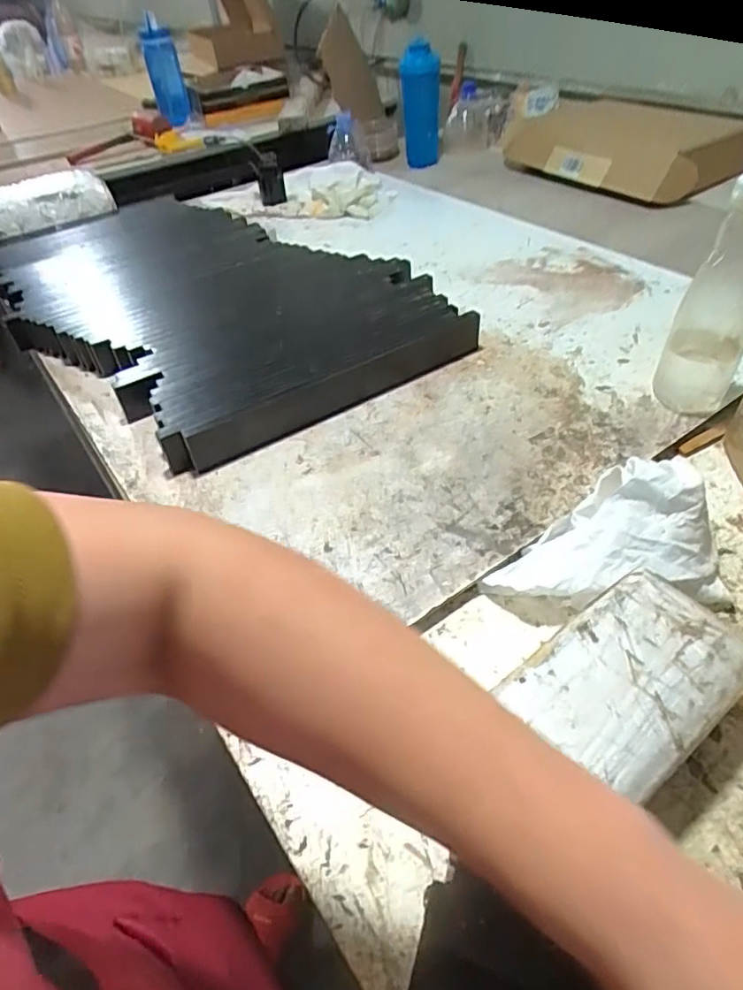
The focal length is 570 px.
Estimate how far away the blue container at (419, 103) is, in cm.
121.1
